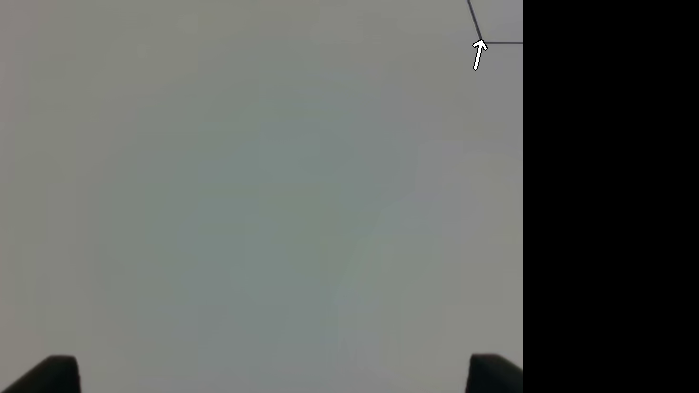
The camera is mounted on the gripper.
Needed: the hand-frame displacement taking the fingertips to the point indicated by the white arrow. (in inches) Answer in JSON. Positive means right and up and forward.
{"right_in": 6.8, "up_in": 2.4, "forward_in": 12.2}
